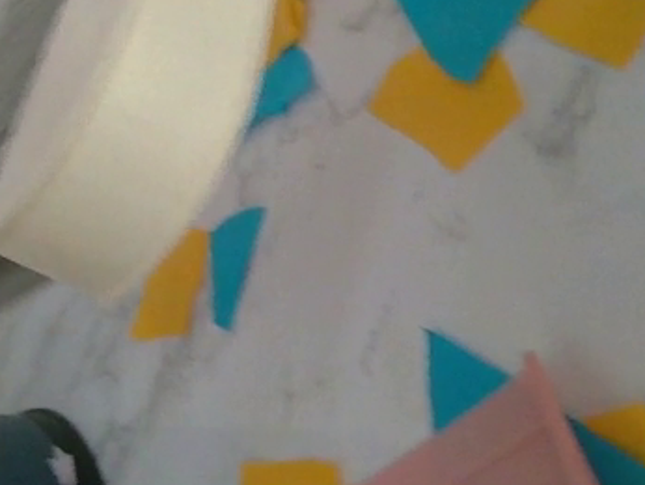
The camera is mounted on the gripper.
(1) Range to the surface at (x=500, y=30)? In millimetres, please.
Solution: about 227 mm
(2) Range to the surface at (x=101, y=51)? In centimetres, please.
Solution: about 9.1 cm
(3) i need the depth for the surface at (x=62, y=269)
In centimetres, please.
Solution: about 9.6 cm
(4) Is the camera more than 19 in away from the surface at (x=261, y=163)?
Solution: no
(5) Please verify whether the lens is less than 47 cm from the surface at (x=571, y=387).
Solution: yes
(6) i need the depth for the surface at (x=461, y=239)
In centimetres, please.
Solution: about 22.5 cm
